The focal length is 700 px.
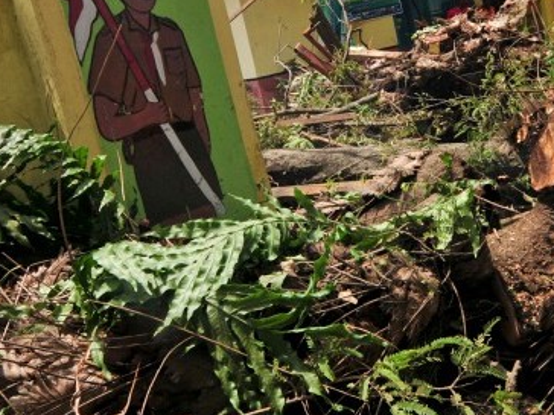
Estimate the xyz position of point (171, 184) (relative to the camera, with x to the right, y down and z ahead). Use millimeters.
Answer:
(-687, -163, 4774)

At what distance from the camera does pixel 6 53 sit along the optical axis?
4.11 m

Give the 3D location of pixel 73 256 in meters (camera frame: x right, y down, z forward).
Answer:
(-0.70, 0.16, 2.58)

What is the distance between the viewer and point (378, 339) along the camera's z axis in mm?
2149

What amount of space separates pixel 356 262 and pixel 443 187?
594 millimetres

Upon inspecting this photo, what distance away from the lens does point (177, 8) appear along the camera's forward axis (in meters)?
4.82

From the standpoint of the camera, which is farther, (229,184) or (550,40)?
(229,184)

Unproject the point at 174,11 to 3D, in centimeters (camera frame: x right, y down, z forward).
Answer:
(-70, -135, 480)

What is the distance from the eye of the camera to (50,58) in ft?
13.5

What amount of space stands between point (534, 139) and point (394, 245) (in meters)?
0.74

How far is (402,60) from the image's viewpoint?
23.9 ft

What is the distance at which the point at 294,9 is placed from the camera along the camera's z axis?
42.0 feet

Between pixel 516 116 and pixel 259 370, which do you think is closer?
pixel 259 370

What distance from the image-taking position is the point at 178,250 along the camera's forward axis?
2.21 metres

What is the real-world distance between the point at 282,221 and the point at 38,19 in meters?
2.44

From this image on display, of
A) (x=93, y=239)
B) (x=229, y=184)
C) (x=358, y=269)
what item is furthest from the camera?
(x=229, y=184)

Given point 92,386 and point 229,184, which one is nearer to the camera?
point 92,386

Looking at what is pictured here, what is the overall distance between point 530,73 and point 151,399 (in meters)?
3.44

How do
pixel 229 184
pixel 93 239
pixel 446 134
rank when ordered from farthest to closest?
pixel 446 134, pixel 229 184, pixel 93 239

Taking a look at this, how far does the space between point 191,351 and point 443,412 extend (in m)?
0.85

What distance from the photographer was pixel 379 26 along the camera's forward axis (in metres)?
13.5

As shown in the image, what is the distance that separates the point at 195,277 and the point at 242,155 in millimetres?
3249

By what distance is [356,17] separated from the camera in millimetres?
13196
